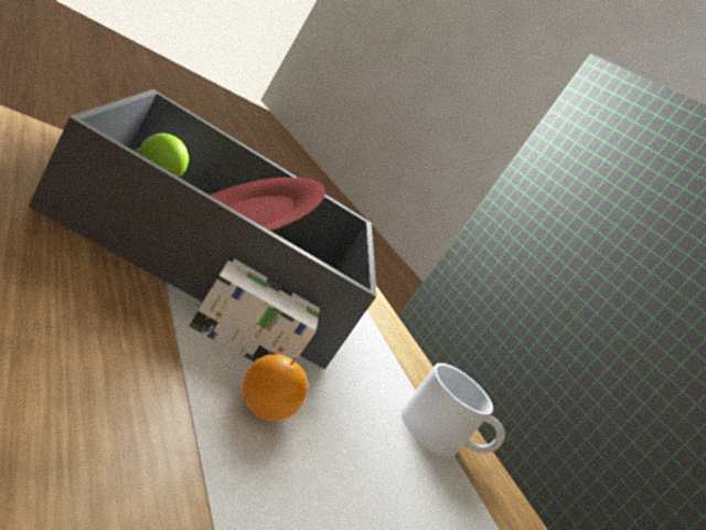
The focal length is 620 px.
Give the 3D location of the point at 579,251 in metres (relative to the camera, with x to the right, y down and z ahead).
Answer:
(0.424, -0.026, 1.151)

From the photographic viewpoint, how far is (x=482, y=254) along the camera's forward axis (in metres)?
1.33

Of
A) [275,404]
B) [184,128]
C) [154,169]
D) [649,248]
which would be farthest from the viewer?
[649,248]

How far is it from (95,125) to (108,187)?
0.323 ft

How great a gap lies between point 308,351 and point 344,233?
30.0cm

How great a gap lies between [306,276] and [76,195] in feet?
0.91

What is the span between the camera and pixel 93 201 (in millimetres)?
704

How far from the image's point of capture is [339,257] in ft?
3.41

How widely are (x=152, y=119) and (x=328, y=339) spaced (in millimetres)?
465

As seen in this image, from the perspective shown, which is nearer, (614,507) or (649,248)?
(614,507)

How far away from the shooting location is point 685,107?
1.07m

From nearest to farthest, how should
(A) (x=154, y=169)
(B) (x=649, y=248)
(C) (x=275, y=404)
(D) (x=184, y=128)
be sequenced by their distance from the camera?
(C) (x=275, y=404) → (A) (x=154, y=169) → (D) (x=184, y=128) → (B) (x=649, y=248)

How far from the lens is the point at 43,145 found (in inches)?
33.99

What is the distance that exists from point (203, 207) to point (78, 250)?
147 mm

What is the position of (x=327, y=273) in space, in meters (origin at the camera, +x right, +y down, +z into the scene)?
(-0.031, 0.010, 0.735)

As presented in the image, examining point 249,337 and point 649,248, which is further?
point 649,248

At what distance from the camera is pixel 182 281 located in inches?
29.12

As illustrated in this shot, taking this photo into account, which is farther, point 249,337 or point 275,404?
point 249,337

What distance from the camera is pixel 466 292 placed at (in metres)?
1.34

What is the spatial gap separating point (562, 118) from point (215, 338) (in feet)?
2.99

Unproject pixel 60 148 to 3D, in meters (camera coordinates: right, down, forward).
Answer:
(-0.325, -0.129, 0.682)

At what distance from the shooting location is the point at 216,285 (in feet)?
2.20

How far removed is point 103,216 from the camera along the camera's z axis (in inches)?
27.99
